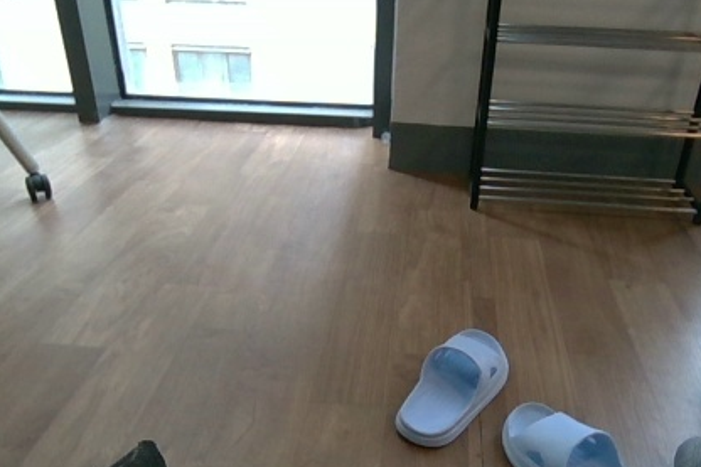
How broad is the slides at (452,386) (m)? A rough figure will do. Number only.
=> 0.10
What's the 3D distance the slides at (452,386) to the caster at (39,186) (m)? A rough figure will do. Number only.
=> 1.13
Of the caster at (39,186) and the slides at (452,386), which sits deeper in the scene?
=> caster
